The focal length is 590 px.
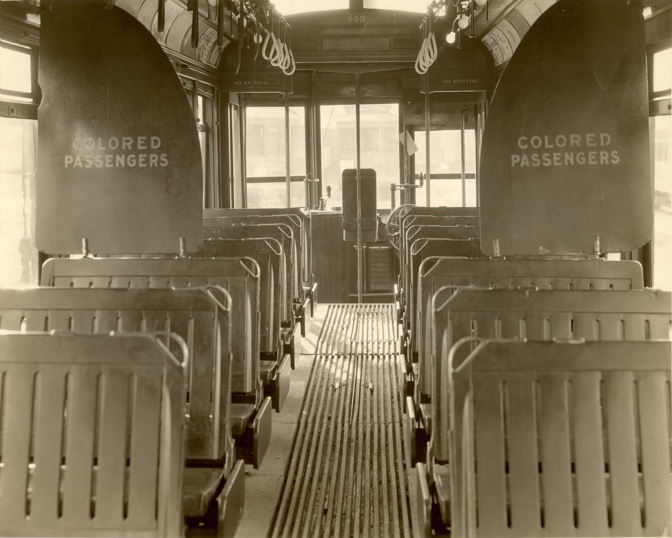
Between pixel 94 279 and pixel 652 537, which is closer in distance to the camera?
pixel 652 537

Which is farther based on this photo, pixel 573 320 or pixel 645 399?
pixel 573 320

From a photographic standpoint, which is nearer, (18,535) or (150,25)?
(18,535)

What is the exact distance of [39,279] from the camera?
11.1 ft

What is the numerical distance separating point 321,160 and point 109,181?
5.99 metres

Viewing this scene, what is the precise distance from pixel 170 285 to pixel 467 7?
14.2ft

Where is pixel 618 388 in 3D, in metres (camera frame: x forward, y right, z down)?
(1.57, 0.75, 0.32)

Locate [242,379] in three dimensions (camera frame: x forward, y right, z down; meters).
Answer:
(2.72, -0.43, 0.51)

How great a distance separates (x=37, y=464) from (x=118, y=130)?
4.97 feet

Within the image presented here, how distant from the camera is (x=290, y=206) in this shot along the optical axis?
7391 millimetres

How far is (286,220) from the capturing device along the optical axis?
4664 millimetres

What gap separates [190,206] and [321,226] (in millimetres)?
5107

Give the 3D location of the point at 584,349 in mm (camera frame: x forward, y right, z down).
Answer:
(1544, 653, 210)

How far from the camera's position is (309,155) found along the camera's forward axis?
27.4 ft

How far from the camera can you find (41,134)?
2619 millimetres

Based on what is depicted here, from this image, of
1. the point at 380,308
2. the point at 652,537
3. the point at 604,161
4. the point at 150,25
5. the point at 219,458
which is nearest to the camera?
the point at 652,537

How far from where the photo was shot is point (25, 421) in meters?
1.67

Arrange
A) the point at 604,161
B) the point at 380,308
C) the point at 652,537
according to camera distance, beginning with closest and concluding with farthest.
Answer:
the point at 652,537 → the point at 604,161 → the point at 380,308

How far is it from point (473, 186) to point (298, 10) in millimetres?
3379

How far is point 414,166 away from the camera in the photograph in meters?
8.39

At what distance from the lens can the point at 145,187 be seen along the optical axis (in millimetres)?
2602

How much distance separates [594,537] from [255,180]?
23.9ft

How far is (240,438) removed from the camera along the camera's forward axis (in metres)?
2.70
